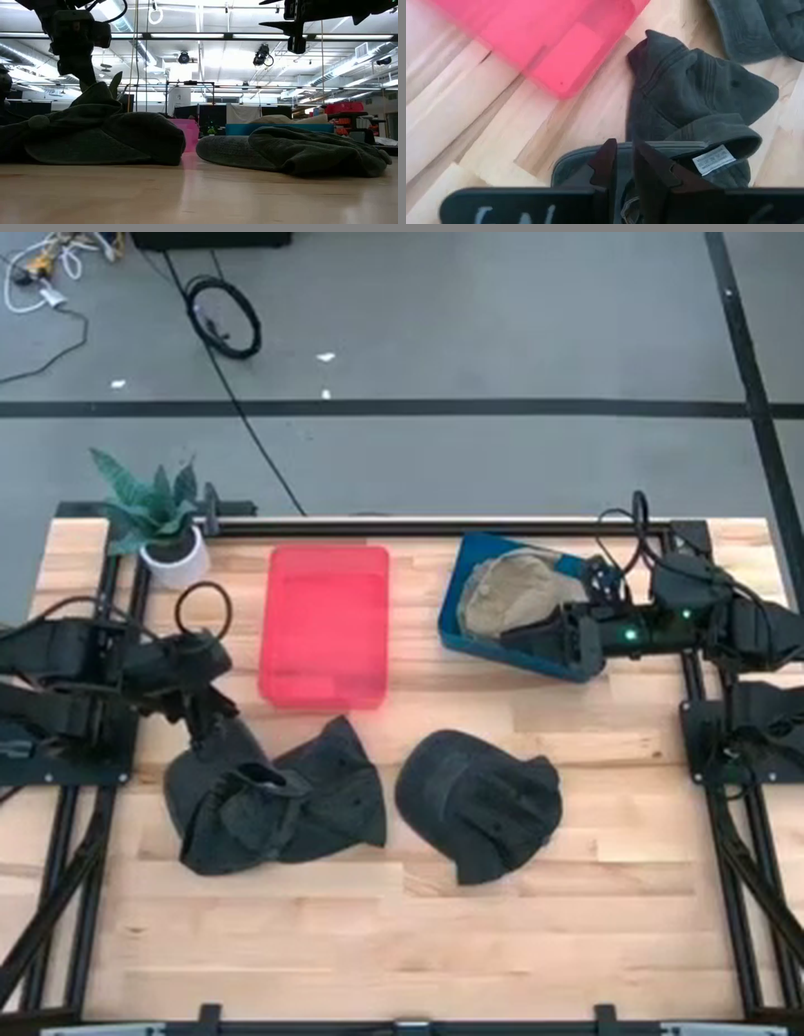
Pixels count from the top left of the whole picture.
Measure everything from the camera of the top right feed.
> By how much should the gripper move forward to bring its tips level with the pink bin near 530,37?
About 6 inches along the axis.
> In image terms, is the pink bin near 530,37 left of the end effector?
Yes
